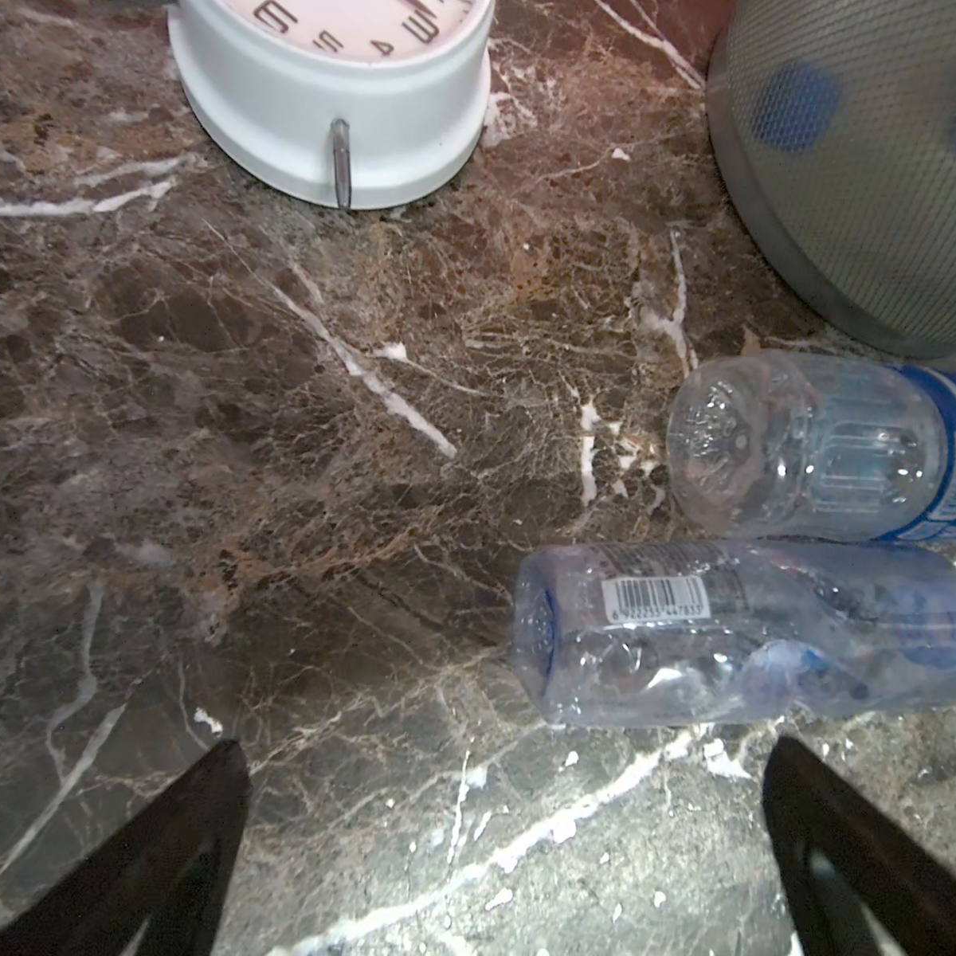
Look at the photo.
If the gripper needs to reach the white clock, does it go right or left from the camera's viewpoint?

left

To keep the blue-labelled bottle at pixel (684, 632) from colliding with the white clock, which sideways direction in the image should it not be moved, right or left?

left

Right or left: which direction should I push the blue-labelled bottle at pixel (684, 632) to close its gap with the photo's centre line?

left

